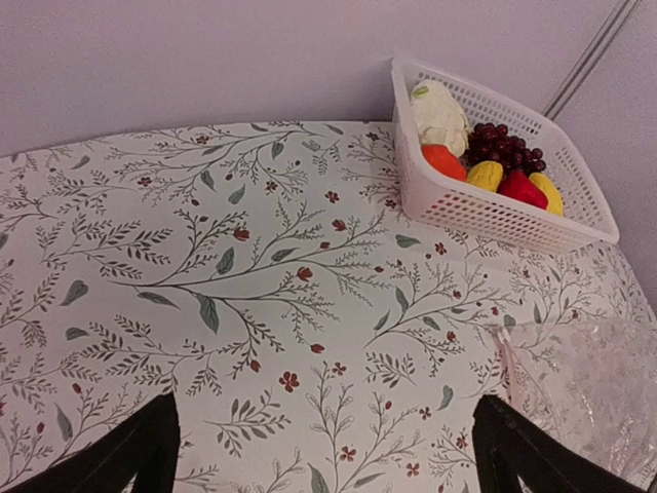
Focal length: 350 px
(1) In terms of depth, which comes first from the camera: the basket wall seen at (482,211) or the surface at (535,243)?
a. the basket wall seen at (482,211) b. the surface at (535,243)
Solution: a
(2) how far the basket wall seen at (482,211) from the surface at (64,199)
a. 45.8 centimeters b. 82.8 centimeters c. 149.6 centimeters d. 270.4 centimeters
Solution: a
(3) For my depth test, please say which of the surface at (229,262) and the surface at (425,63) is the farther object.
a. the surface at (425,63) b. the surface at (229,262)
Solution: a
(4) How much greater is the camera distance to the surface at (422,120) than to the surface at (64,199)?
a. 3.3 centimeters b. 11.5 centimeters c. 6.2 centimeters d. 1.8 centimeters
Solution: b
